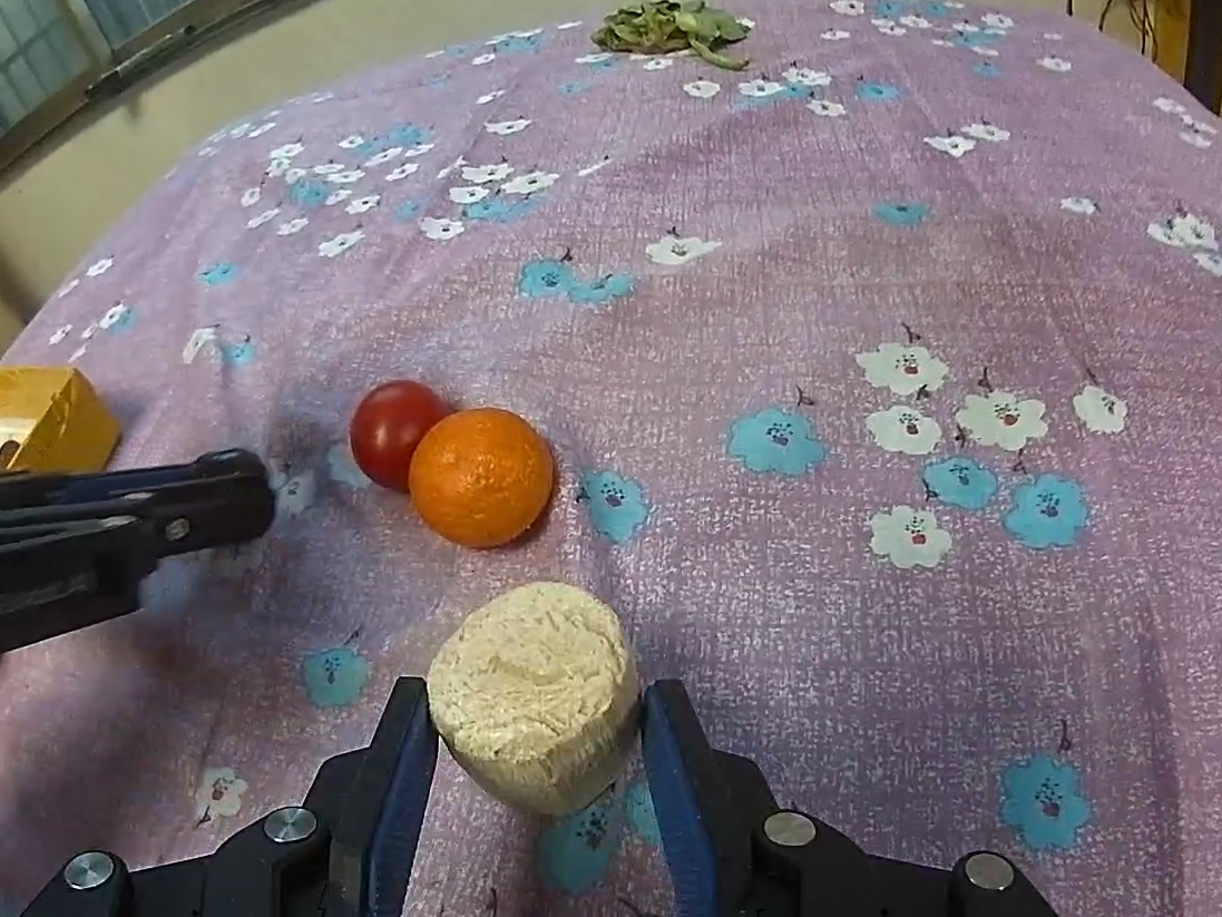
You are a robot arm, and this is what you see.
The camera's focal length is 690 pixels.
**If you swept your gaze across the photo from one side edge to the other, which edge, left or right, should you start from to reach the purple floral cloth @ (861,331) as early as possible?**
right

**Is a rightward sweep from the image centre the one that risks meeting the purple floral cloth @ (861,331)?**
yes

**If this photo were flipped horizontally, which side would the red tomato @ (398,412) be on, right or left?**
right

